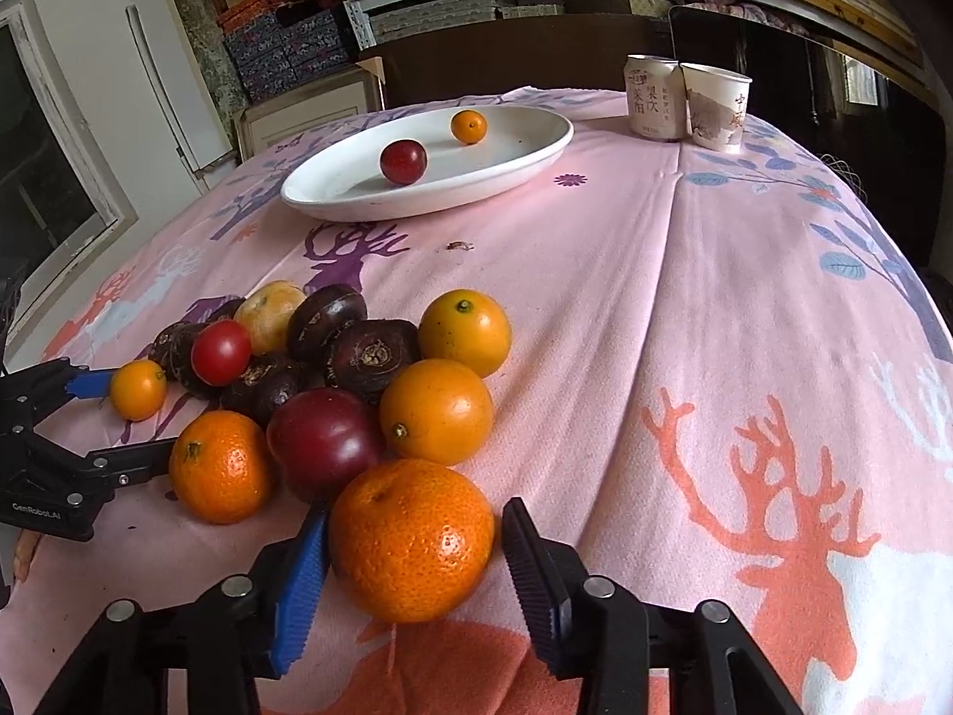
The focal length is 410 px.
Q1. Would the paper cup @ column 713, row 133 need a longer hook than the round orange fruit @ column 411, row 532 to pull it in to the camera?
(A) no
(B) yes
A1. B

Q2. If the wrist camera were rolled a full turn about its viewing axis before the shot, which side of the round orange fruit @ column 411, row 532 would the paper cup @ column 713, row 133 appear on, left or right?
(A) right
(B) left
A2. A

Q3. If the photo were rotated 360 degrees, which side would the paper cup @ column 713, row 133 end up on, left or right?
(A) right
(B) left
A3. A

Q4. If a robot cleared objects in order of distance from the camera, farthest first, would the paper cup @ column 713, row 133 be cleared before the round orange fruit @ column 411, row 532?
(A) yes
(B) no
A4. A

